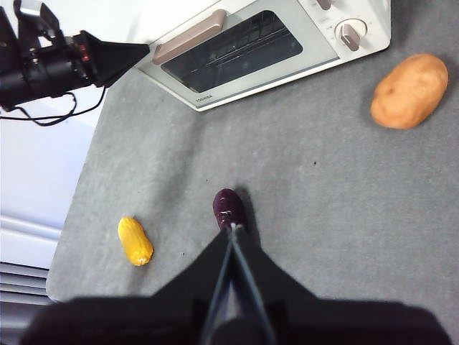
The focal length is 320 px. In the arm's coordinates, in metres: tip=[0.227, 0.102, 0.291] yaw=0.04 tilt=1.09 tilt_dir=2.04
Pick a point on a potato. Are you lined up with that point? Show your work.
Potato: at (409, 90)
Going straight down, the gripper lands at: (409, 320)
Gap right in the picture ~ 0.074 m
Gap up in the picture ~ 0.214 m
Picture right, in the arm's axes = (cos(yaw), sin(yaw)) = (cos(0.04), sin(0.04)) = (0.999, 0.040)
Picture up, in the arm's axes = (-sin(yaw), cos(yaw)) = (-0.040, 0.999)
Move = gap right * picture right + gap up * picture up = 0.074 * (0.999, 0.040) + 0.214 * (-0.040, 0.999) = (0.065, 0.217) m
Goal = tip + move = (0.227, 0.102) + (0.065, 0.217) = (0.292, 0.319) m
Length of the move = sqrt(0.065**2 + 0.217**2) = 0.227 m
Lined up (within 0.02 m)? 0.227 >= 0.02, so no
